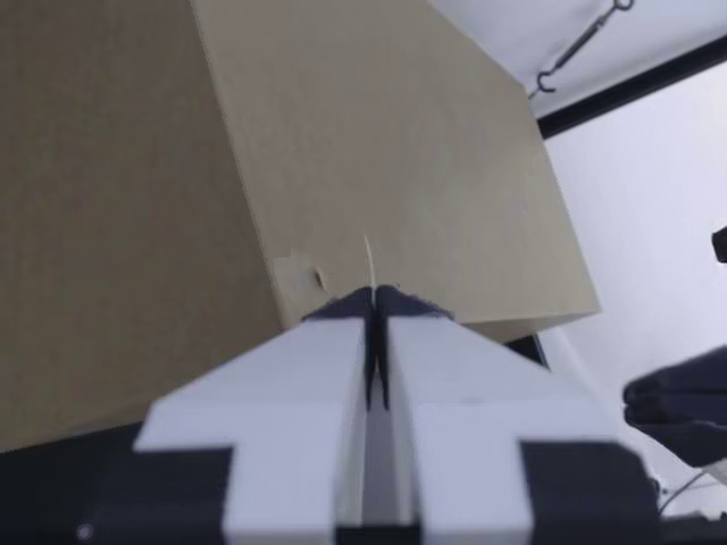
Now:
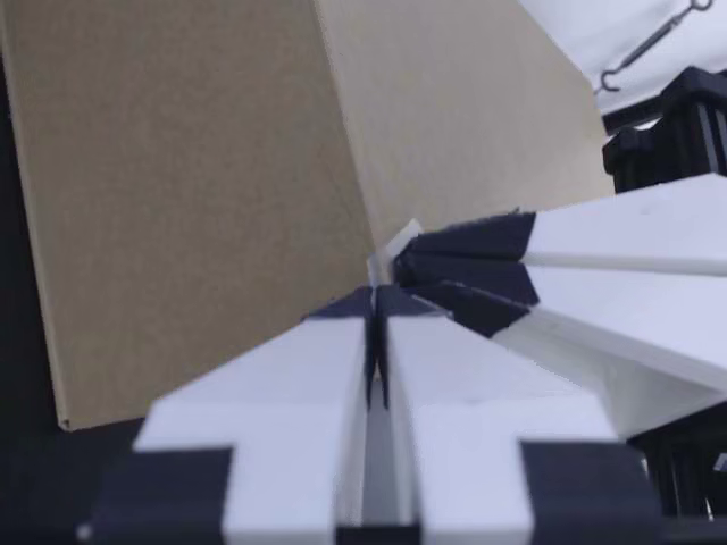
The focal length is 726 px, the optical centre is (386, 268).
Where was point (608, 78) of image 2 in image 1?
[544, 80]
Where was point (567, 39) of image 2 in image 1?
[498, 42]
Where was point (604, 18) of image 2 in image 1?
[532, 21]
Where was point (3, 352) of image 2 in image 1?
out of view
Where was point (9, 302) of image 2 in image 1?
out of view
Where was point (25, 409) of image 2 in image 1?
out of view
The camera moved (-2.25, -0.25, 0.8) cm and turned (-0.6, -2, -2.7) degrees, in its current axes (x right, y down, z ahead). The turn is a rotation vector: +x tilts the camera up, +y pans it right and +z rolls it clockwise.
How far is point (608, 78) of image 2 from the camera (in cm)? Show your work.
Same point in image 1: (544, 80)
Lens distortion: small
Corrected for the turn = (544, 80) rotated by (0.6, 2, 2.7) degrees = (580, 79)
Parallax in x = 580 - 608 = -28 px
Pixels from centre = 580 - 386 = 194 px
Depth = (focal length · move right - pixels from centre · move ahead) / parallax = (726 · (-2.25) - 194 · 0.8) / (-28) = (-1633.5 - 155.2) / (-28) = -1788.7 / (-28) = 63.9 cm
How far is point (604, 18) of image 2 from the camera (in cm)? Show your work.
Same point in image 1: (532, 21)
Lens distortion: small
Corrected for the turn = (532, 21) rotated by (0.6, 2, 2.7) degrees = (571, 18)
Parallax in x = 571 - 604 = -33 px
Pixels from centre = 571 - 386 = 185 px
Depth = (focal length · move right - pixels from centre · move ahead) / parallax = (726 · (-2.25) - 185 · 0.8) / (-33) = (-1633.5 - 148) / (-33) = -1781.5 / (-33) = 54.0 cm
